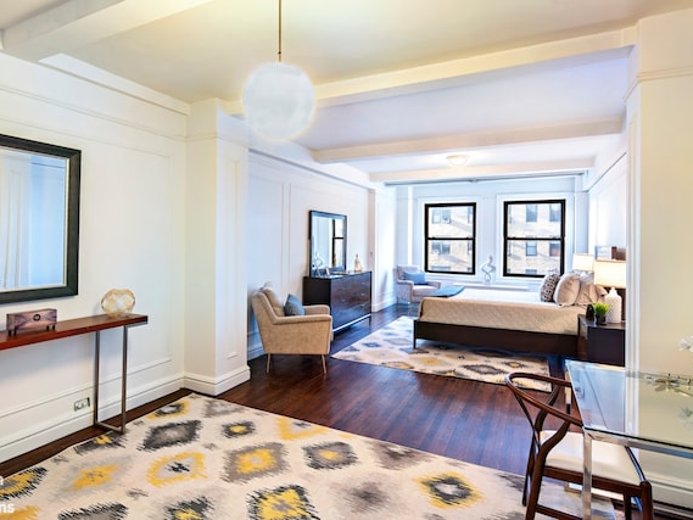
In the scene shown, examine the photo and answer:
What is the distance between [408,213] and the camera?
8.78 m

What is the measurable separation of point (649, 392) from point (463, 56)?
2284mm

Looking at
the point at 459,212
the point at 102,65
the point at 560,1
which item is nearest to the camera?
the point at 560,1

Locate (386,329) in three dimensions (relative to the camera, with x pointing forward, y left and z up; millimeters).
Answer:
(6241, -655, -1124)

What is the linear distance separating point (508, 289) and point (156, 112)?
6893mm

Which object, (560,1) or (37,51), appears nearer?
(560,1)

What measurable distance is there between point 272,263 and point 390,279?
4114 millimetres

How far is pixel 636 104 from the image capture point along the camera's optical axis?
87.6 inches

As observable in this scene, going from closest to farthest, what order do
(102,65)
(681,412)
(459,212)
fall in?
(681,412), (102,65), (459,212)

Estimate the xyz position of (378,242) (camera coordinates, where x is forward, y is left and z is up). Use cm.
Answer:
(798, -66, 35)

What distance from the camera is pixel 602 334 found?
12.0 ft

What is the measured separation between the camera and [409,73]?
2857 mm

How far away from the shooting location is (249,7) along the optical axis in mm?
2128

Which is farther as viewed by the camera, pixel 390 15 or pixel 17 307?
pixel 17 307

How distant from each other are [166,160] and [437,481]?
338 centimetres

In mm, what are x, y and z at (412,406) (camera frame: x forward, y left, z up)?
(3366, -577, -1278)

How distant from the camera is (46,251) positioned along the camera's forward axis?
2.69 metres

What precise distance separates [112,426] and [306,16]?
10.2ft

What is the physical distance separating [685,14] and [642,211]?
1068mm

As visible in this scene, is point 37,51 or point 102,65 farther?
point 102,65

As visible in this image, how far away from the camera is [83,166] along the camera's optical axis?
292cm

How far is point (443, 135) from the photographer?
476 cm

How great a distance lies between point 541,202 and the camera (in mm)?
7759
